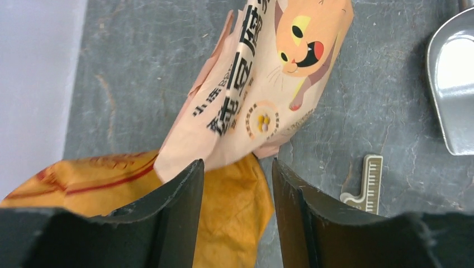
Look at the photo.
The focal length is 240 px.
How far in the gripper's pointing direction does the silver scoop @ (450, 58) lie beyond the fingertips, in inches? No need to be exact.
6 in

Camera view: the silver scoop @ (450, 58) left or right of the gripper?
Right

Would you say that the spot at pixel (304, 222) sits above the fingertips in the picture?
No

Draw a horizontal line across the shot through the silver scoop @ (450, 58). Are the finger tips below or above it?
Below

